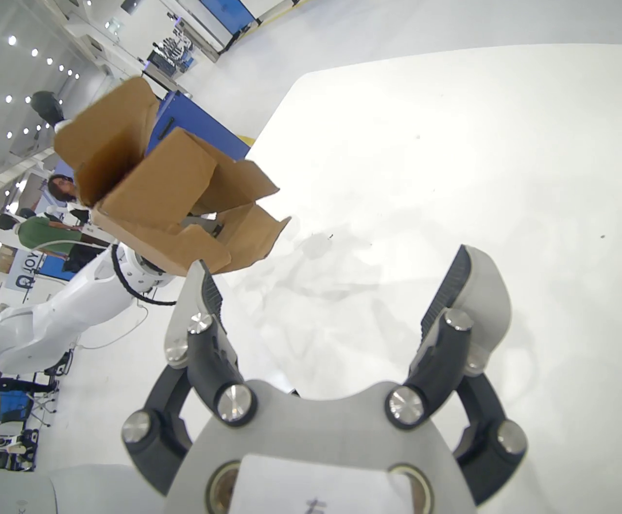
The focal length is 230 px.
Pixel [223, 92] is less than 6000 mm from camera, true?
Yes
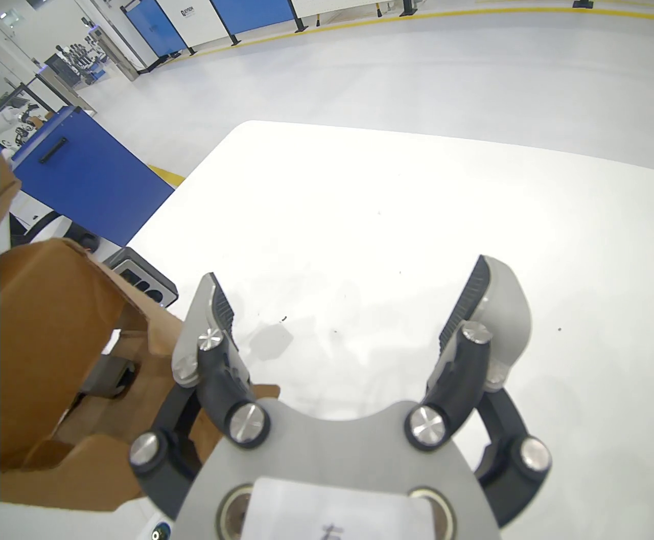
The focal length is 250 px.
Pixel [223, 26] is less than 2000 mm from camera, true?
No
